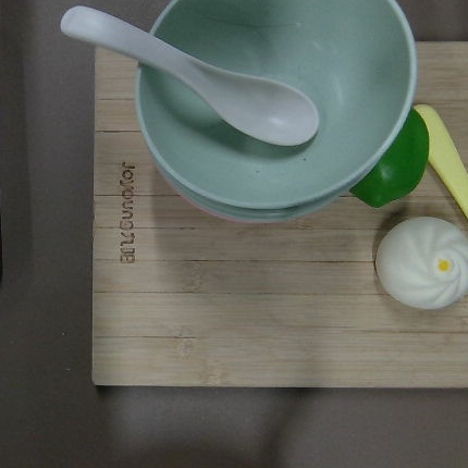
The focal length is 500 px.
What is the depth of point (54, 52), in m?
0.370
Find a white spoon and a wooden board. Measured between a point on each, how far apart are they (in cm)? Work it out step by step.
White spoon: at (266, 109), depth ≈ 28.9 cm
Wooden board: at (217, 302), depth ≈ 35.1 cm
Difference in the image plane ≈ 12.3 cm
Depth difference = 35.1 - 28.9 = 6.2 cm
Total distance = √(difference in the image plane² + depth difference²) = √(12.3² + 6.2²) = 13.8 cm
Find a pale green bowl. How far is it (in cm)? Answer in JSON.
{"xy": [313, 26], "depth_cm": 28.2}
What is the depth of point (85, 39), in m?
0.260
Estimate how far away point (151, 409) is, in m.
0.358
